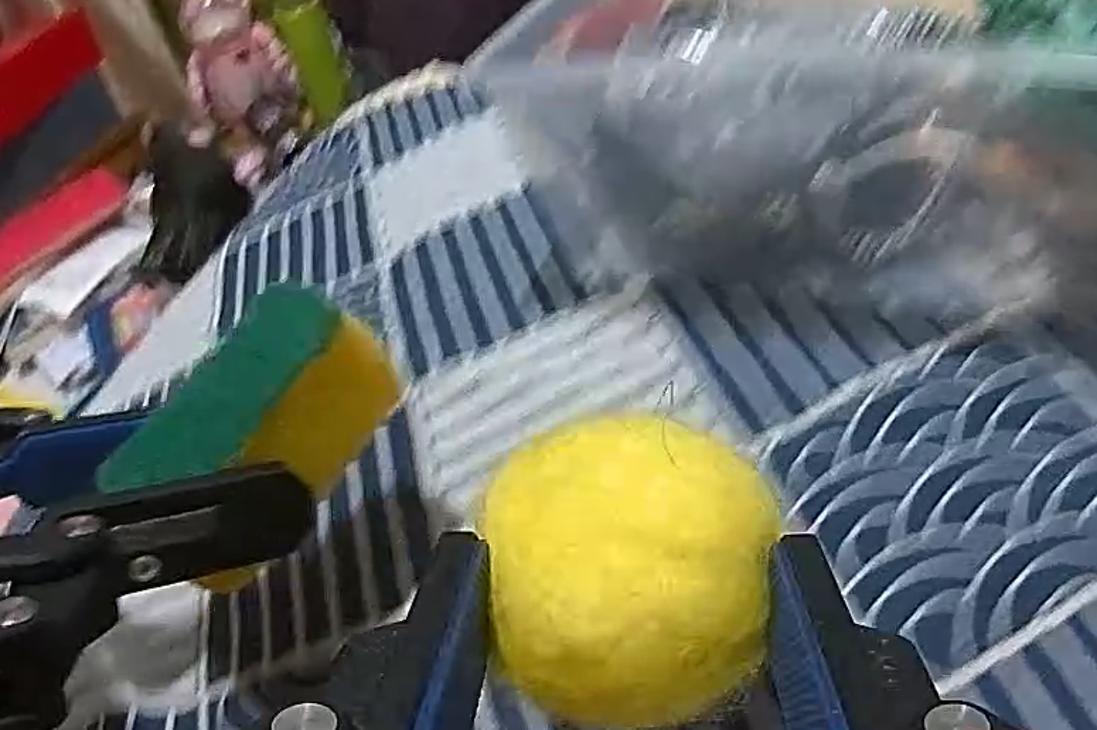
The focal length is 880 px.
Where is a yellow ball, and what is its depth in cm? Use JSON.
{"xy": [626, 532], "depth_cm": 11.0}
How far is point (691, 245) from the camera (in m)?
0.230
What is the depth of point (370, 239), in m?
0.319
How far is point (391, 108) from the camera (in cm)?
40.8
